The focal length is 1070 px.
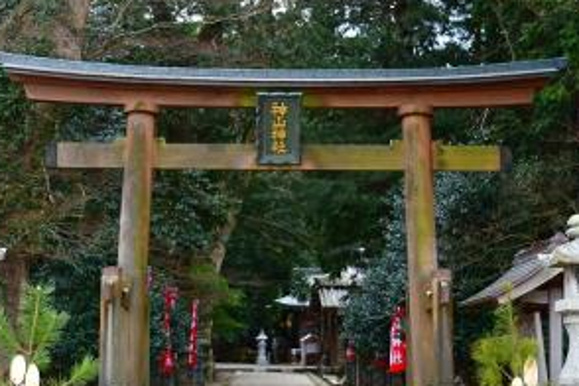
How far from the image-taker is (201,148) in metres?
13.3

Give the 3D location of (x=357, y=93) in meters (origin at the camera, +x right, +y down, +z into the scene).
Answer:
(0.85, -1.24, 13.46)

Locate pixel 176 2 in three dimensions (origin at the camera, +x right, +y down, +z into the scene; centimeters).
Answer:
(-187, -313, 1791)

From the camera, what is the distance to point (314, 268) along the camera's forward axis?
34546 mm

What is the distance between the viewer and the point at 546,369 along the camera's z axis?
43.4 ft

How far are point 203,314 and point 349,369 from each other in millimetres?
3727

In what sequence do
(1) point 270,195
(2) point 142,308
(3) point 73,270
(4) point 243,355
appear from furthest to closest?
(4) point 243,355 > (1) point 270,195 > (3) point 73,270 > (2) point 142,308

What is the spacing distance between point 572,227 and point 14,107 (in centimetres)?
930

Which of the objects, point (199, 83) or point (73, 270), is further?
point (73, 270)

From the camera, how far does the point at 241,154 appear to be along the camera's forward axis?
13.3m

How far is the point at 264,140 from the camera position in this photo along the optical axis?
13077mm

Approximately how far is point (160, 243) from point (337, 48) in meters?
5.85

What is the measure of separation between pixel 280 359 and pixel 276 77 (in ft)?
117

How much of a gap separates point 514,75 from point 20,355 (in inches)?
294

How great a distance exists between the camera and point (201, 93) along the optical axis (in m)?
13.4

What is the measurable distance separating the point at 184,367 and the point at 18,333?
51.4ft

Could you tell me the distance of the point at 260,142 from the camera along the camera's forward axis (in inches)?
516

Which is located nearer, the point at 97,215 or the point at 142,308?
the point at 142,308

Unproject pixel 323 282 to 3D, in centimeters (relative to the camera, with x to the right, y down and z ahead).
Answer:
(103, 267, 3181)

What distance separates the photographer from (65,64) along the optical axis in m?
12.9

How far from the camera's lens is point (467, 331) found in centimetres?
1770

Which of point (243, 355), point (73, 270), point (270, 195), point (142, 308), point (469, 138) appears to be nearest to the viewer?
point (142, 308)
